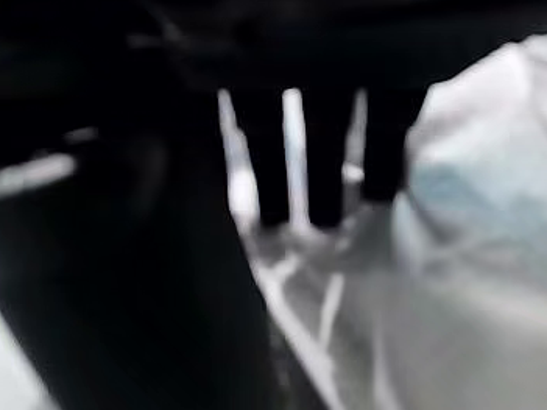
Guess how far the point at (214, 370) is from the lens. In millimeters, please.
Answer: Roughly 68 mm from the viewpoint.
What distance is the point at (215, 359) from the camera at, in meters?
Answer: Roughly 0.067 m.
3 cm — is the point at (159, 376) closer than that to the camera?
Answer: No
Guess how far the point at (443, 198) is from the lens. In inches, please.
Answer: The point at (443, 198) sits about 5.5 in away.
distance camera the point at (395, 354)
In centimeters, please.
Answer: Roughly 12.7 cm.
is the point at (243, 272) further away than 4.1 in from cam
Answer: No
